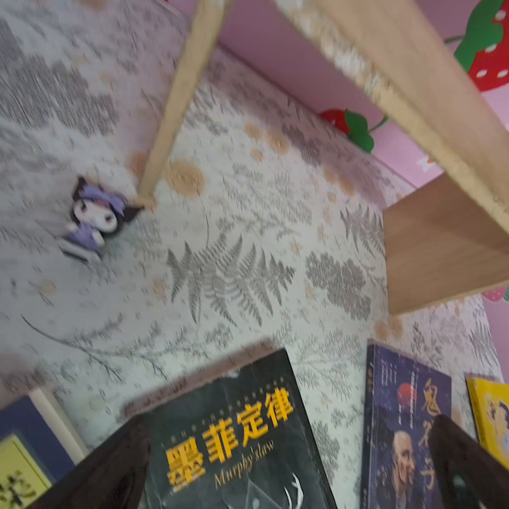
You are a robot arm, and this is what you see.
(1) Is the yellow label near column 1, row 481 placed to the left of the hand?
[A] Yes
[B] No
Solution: [A]
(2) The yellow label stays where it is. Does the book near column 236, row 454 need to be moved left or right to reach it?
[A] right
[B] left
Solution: [B]
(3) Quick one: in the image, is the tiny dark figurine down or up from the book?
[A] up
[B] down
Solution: [A]
